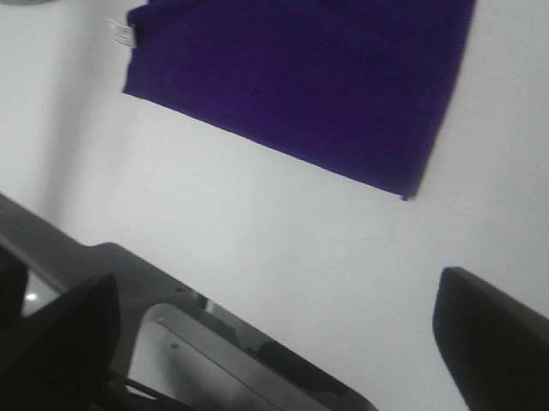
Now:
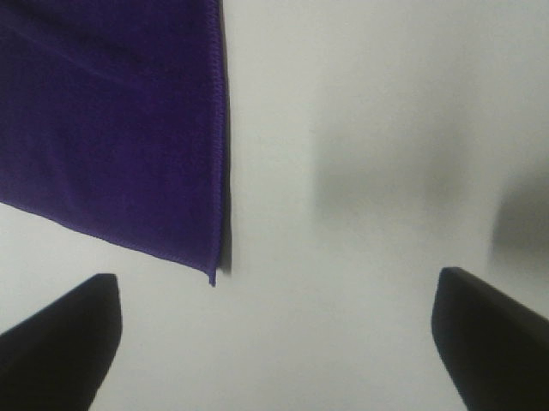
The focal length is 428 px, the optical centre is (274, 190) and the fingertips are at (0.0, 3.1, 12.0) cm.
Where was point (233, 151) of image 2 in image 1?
[448, 115]
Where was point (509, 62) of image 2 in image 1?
out of view
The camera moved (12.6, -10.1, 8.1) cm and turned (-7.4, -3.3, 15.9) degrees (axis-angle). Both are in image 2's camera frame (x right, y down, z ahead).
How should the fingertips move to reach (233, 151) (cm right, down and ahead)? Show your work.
Same point in image 1: (448, 115)
Lens distortion: small
Corrected for the turn = (448, 115) rotated by (7.4, 3.3, -15.9) degrees = (448, 2)
Parallax in x = 448 - 233 = 215 px
Pixels from centre = 448 - 274 = 174 px
Depth = (focal length · move right - pixels from centre · move ahead) / parallax = (428 · 12.6 - 174 · 8.1) / 215 = (5392.8 - 1409.4) / 215 = 3983.4 / 215 = 18.5 cm
Right of the camera = (x - centre x) · depth / focal length = (233 - 274) · 18.5 / 428 = -1.8 cm
Down from the camera = (y - centre y) · depth / focal length = (151 - 190) · 18.5 / 428 = -1.7 cm
Offset = (right, down, depth) - fingertips = (-1.8, -1.7, 18.5) - (0.0, 3.1, 12.0) = (-1.8, -4.8, 6.5) cm
Is that point where the fingertips would close? no
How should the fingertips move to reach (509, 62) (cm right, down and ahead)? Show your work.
Same point in image 1: out of view, so can't triangulate
Depth ≈ 12.7 cm
Right of the camera = (x - centre x) · depth / focal length = (509 - 274) · 12.7 / 428 = 7.0 cm
Down from the camera = (y - centre y) · depth / focal length = (62 - 190) · 12.7 / 428 = -3.8 cm
Offset = (right, down, depth) - fingertips = (7.0, -3.8, 12.7) - (0.0, 3.1, 12.0) = (7.0, -6.9, 0.7) cm
Is that point where the fingertips would close? no
